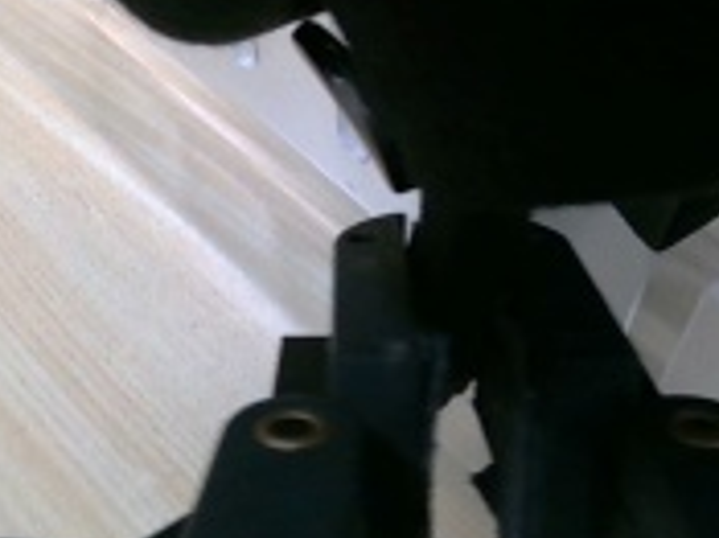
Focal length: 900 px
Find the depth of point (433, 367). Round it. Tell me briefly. Maybe 8 cm.
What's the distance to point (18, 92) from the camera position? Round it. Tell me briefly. Roughly 25 cm.
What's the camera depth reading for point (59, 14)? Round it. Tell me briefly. The camera is 26 cm from point (59, 14).
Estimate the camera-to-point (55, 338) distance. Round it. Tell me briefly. 21 cm.
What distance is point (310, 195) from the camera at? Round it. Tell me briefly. Its depth is about 23 cm.
